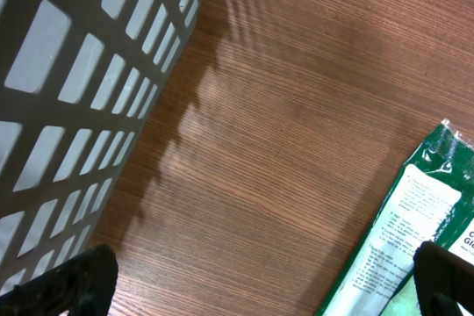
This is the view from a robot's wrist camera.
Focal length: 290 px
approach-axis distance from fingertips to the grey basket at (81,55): 3.7cm
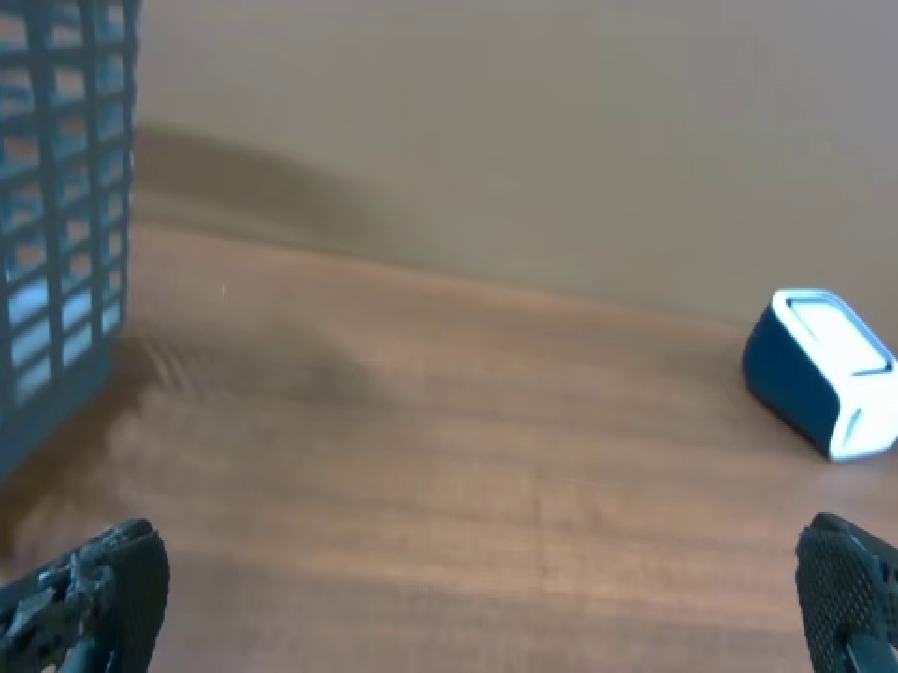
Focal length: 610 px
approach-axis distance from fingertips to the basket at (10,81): 17.7cm
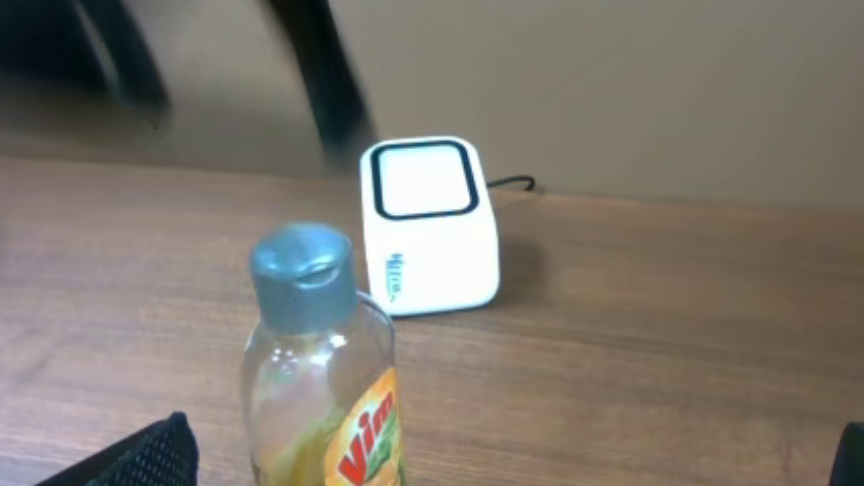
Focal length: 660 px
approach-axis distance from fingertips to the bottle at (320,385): 9.4cm
